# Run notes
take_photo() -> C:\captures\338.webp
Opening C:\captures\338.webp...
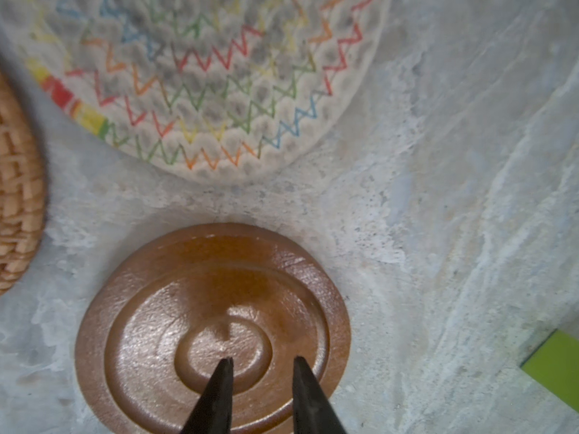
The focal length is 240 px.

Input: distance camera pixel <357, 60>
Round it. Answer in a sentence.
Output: Pixel <357, 60> lies at roughly 3 inches from the camera.
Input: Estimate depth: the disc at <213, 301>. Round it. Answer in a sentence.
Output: Looking through the camera, the disc at <213, 301> is about 4 inches away.
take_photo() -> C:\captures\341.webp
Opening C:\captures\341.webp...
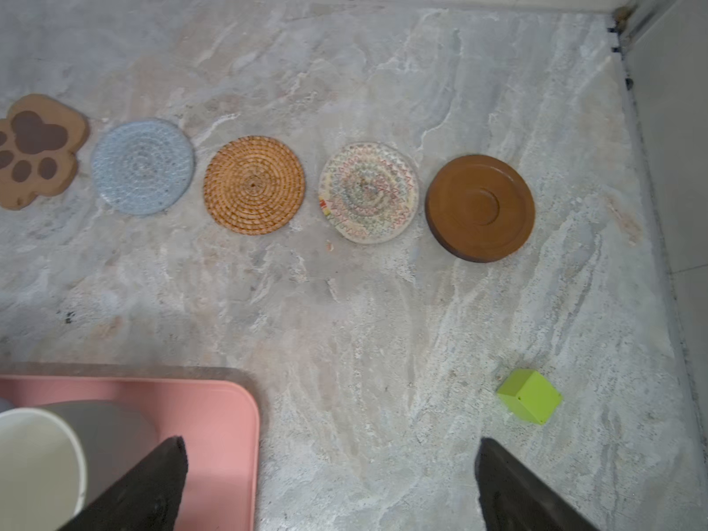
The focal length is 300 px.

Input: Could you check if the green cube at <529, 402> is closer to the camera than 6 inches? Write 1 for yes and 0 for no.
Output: 0
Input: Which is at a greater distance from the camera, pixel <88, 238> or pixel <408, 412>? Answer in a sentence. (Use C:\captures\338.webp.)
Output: Between pixel <408, 412> and pixel <88, 238>, the one that lies farther from the camera is pixel <408, 412>.
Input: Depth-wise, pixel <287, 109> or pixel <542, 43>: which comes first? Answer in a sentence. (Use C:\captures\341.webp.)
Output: Between pixel <287, 109> and pixel <542, 43>, the one more in the foreground is pixel <287, 109>.
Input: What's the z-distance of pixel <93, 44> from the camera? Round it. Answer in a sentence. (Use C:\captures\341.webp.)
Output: Looking through the camera, pixel <93, 44> is about 14 inches away.
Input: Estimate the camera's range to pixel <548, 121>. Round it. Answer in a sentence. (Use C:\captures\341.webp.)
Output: Seen from the camera, pixel <548, 121> lies at a depth of 15 inches.
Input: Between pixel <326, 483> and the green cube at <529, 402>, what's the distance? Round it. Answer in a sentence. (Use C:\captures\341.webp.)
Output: The distance from pixel <326, 483> to the green cube at <529, 402> is 7 inches.
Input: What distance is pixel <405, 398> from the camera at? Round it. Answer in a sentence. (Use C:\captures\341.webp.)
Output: The distance from the camera to pixel <405, 398> is 11 inches.
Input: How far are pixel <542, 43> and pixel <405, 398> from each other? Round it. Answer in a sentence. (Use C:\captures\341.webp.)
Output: The estimated distance from pixel <405, 398> to pixel <542, 43> is 17 inches.
